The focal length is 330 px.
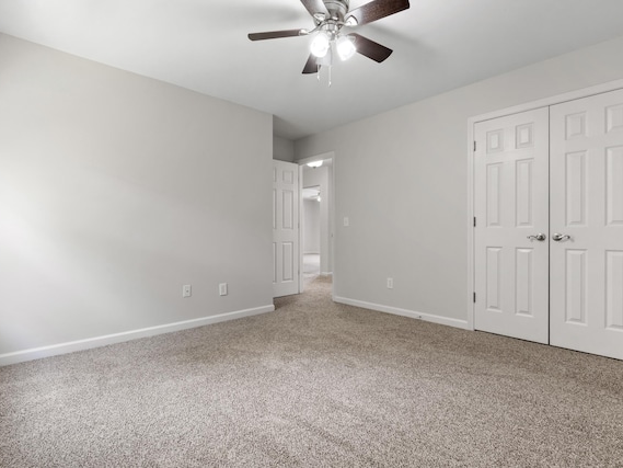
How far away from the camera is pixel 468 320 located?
3.36 metres

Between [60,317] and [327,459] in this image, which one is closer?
[327,459]

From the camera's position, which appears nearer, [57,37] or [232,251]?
[57,37]

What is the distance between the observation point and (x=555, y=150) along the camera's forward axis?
2.81m

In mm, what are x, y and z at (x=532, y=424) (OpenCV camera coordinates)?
(1129, 971, 1653)

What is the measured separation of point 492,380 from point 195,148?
3.39 m

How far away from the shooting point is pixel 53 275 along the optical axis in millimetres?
2695

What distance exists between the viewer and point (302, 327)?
346cm

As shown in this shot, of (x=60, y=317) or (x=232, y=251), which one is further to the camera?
(x=232, y=251)

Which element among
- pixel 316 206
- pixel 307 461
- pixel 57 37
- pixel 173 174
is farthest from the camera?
pixel 316 206

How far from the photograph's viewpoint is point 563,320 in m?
2.77

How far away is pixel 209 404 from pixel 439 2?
2.86 meters

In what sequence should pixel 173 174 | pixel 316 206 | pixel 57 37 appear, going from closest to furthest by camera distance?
1. pixel 57 37
2. pixel 173 174
3. pixel 316 206

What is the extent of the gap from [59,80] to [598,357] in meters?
4.89

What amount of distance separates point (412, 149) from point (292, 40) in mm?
1927

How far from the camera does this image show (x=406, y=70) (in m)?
3.02

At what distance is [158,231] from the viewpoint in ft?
10.7

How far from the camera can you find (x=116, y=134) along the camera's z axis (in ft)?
9.91

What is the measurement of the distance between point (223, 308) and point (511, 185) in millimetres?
3253

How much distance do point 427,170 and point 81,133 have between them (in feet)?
11.2

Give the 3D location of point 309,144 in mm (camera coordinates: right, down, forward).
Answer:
(-31, -1414, 5157)

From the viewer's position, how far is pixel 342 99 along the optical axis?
3.67m

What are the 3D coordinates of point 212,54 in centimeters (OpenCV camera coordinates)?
(-83, -151, 276)
